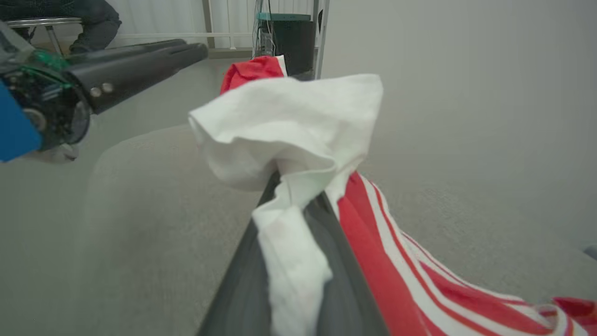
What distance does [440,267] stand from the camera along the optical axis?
0.201 meters

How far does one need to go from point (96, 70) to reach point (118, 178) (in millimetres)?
243

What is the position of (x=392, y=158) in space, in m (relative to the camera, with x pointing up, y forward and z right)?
(0.011, 0.372, 0.155)

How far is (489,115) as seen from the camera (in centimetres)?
50.2

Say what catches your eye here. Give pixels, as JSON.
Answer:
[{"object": "white sleeve", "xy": [289, 126]}]

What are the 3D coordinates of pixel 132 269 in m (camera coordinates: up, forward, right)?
(-0.093, 0.199, -0.147)

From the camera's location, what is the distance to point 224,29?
241.1 centimetres

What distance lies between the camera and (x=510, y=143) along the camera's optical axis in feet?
1.575

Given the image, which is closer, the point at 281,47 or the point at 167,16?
the point at 281,47

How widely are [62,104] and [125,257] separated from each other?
0.161m

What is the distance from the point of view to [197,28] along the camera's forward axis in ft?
7.601

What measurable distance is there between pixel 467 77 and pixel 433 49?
0.114 metres

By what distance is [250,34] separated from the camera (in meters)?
2.533

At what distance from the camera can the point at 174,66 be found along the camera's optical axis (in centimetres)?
15.7

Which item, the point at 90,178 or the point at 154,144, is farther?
the point at 154,144

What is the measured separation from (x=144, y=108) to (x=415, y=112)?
1.520 m

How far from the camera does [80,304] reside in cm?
17.4

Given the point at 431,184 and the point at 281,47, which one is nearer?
the point at 431,184
